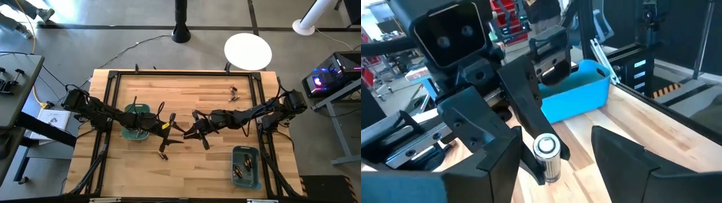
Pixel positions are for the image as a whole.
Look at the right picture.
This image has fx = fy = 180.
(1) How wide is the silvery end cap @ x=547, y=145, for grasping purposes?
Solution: 15 millimeters
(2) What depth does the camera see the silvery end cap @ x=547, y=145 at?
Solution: 105 millimeters
